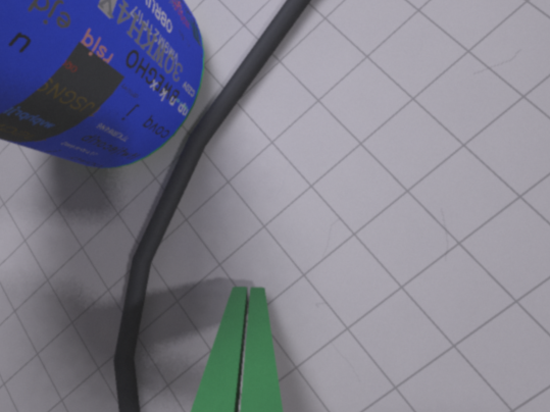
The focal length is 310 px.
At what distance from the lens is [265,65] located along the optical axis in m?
0.100

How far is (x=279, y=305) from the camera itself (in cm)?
9.0

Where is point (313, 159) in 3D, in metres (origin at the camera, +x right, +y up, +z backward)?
(0.011, 0.014, -0.093)

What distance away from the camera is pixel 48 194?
0.111 meters

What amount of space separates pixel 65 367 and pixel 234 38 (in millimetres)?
124

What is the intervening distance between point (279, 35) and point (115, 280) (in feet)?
0.307

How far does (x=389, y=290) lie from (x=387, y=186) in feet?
0.092

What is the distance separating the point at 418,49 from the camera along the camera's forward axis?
0.299 feet

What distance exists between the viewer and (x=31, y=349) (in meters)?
0.105

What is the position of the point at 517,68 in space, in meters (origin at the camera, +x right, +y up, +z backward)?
(0.062, 0.035, -0.086)

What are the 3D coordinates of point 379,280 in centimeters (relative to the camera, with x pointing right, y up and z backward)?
(2.8, -2.0, -8.6)

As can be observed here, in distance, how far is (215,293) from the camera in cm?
9.4

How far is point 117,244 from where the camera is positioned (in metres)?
0.103

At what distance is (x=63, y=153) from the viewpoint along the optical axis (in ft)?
0.277

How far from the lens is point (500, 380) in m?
0.078
